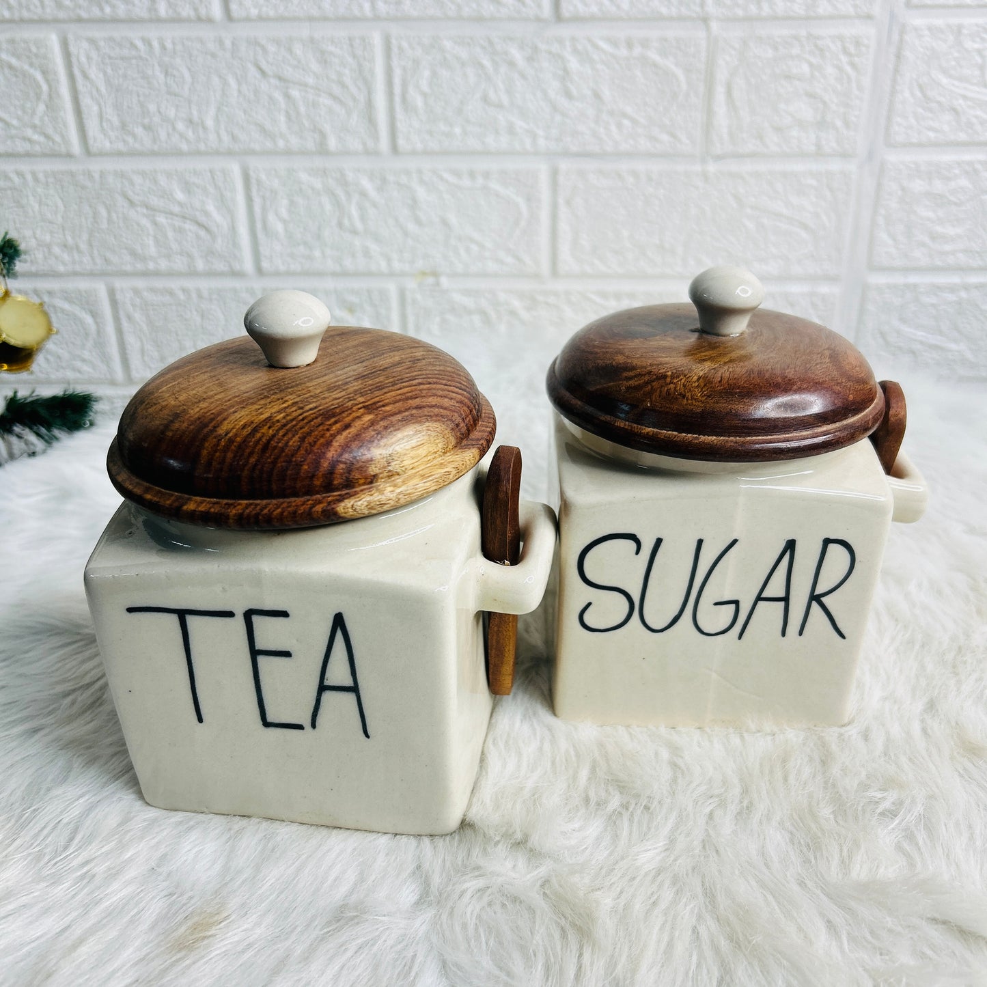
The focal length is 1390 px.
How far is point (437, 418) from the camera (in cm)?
37.4
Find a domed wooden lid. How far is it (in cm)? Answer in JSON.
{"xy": [300, 425], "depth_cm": 35.9}
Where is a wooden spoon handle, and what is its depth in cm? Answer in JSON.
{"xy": [503, 554], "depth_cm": 40.4}
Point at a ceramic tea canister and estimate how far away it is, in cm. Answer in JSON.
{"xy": [314, 576], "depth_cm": 36.6}
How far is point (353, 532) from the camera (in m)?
0.369
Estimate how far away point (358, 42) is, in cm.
60.4
